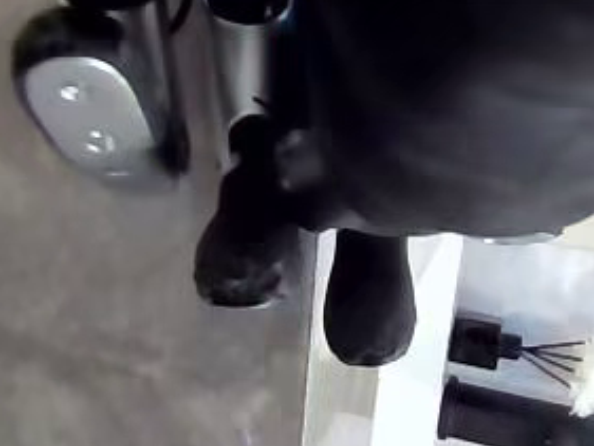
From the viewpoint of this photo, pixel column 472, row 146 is 7 cm away.
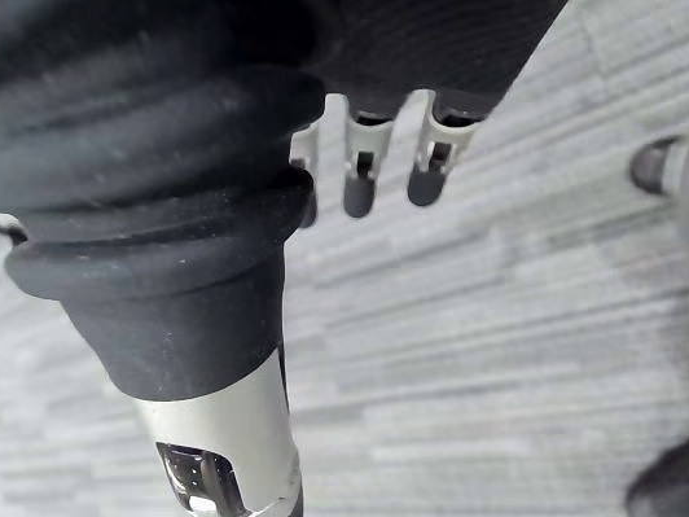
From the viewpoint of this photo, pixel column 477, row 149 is 57 cm away.
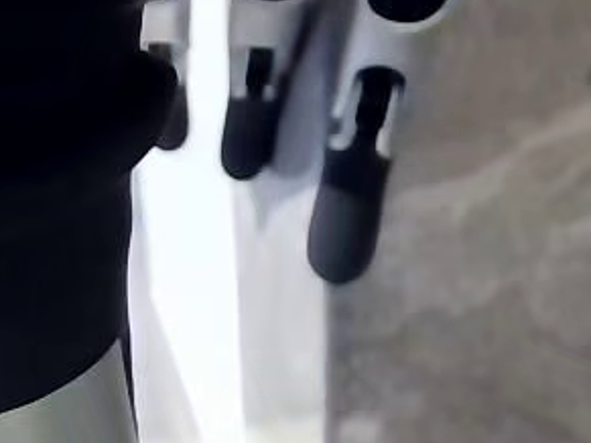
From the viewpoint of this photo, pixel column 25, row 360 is 6 cm away.
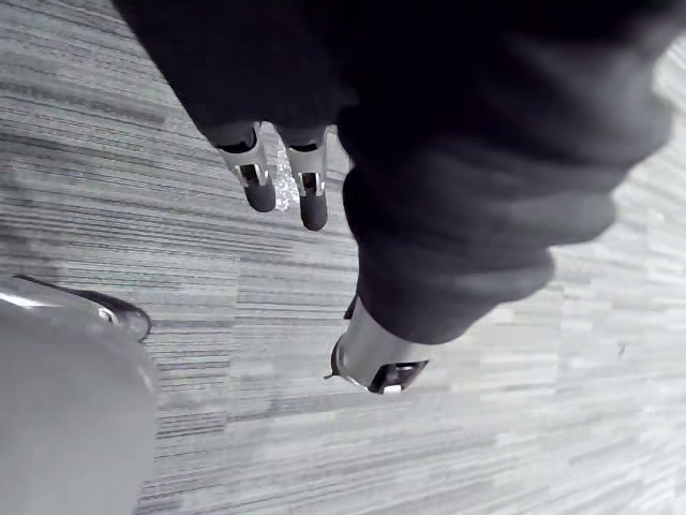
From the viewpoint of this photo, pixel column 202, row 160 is 53 cm away.
